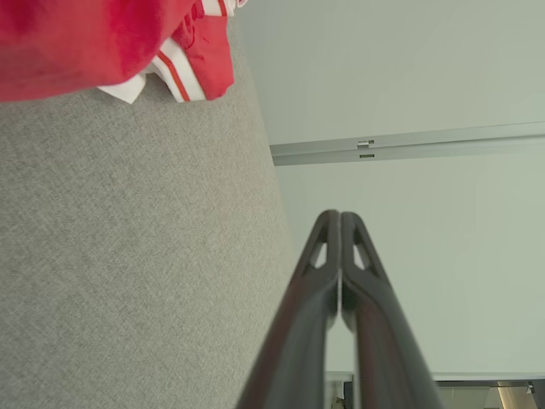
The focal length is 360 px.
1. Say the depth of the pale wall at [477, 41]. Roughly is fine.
Roughly 23 in from the viewpoint.
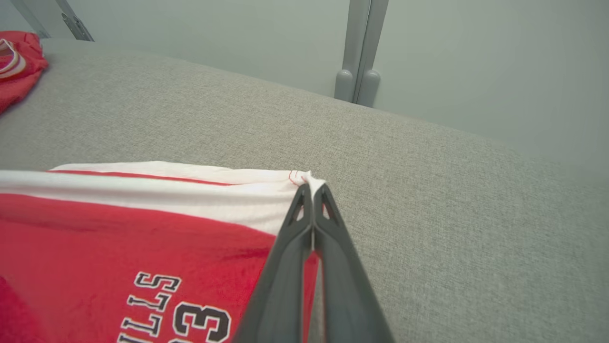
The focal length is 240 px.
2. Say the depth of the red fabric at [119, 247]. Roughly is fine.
Roughly 5 in from the viewpoint.
